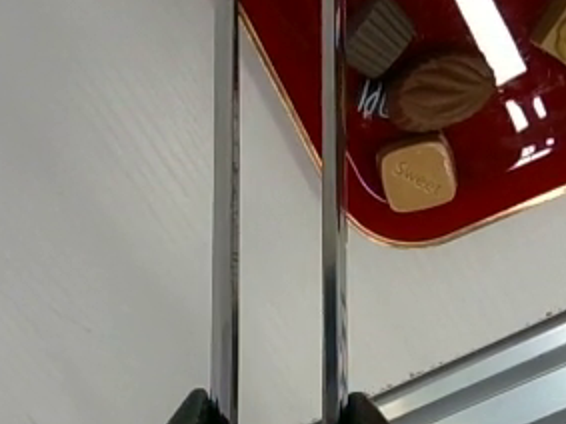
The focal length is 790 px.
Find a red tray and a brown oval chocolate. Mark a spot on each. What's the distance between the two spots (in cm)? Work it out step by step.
Red tray: pixel (559, 129), depth ≈ 26.8 cm
Brown oval chocolate: pixel (435, 95), depth ≈ 24.7 cm
Gap in the image plane ≈ 4.6 cm
Depth gap = 26.8 - 24.7 = 2.1 cm
Total distance = sqrt(gap in the image plane^2 + depth gap^2) = sqrt(4.6^2 + 2.1^2) = 5.1 cm
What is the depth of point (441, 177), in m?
0.27
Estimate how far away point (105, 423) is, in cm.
35.4
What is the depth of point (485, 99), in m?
0.25
